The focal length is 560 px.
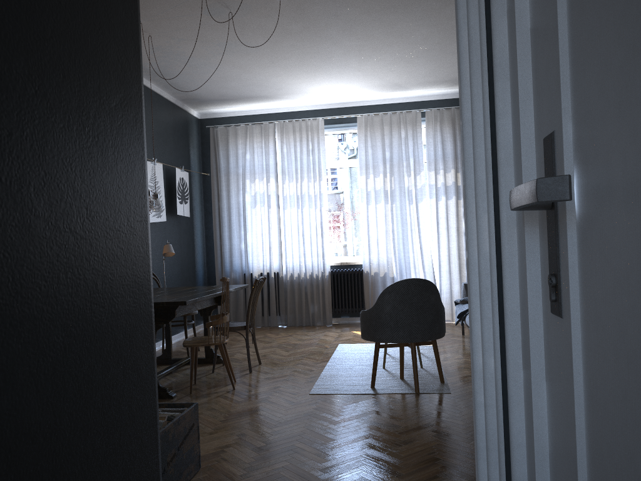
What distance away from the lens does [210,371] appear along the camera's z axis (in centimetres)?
491

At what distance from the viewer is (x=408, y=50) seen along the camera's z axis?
5605 mm

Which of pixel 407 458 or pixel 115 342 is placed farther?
pixel 407 458

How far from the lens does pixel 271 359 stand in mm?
5342

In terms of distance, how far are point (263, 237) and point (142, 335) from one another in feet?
18.3

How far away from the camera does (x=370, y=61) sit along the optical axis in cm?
588

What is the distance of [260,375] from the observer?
4.67m

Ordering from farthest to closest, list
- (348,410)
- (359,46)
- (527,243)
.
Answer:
(359,46) > (348,410) > (527,243)

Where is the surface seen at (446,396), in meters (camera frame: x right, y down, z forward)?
(0.86, 1.00, 3.79)

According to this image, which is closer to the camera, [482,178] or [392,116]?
[482,178]

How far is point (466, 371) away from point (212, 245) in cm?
445

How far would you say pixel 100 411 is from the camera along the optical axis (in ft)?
5.60

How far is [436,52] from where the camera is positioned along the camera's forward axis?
225 inches

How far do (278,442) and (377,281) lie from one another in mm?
4477

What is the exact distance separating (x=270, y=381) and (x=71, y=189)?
3.10 meters

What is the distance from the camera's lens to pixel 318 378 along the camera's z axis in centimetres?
445

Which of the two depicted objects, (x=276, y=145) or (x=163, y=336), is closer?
(x=163, y=336)

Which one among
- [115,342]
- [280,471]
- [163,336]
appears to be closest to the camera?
[115,342]

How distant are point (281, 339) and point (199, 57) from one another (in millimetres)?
3197

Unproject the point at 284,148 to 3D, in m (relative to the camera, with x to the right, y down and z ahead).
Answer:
(-0.49, -1.37, 7.51)

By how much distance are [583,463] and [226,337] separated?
3862 millimetres

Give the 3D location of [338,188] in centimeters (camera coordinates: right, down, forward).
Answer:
(25, -86, 780)

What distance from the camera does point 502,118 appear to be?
764mm
